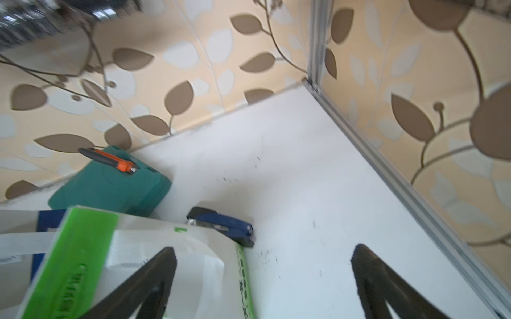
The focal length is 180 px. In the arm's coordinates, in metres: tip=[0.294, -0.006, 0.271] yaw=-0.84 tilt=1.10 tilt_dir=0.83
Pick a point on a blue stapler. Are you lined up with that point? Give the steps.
Blue stapler: at (201, 216)
Going straight down, the gripper lands at: (290, 284)
Gap right in the image: about -0.172 m
Gap up in the image: about 0.109 m
Image right, in the arm's axes = (cos(yaw), sin(yaw)) = (cos(-0.84), sin(-0.84)) = (0.667, -0.745)
Image up, in the arm's axes = (-sin(yaw), cos(yaw)) = (0.745, 0.667)
Move = gap right * image right + gap up * image up = -0.172 * (0.667, -0.745) + 0.109 * (0.745, 0.667) = (-0.034, 0.201) m
Target = tip + move = (0.294, -0.006) + (-0.034, 0.201) = (0.260, 0.195) m
Length of the move = sqrt((-0.034)^2 + 0.201^2) = 0.204 m
Lined up (within 0.02 m)? 0.204 >= 0.02, so no
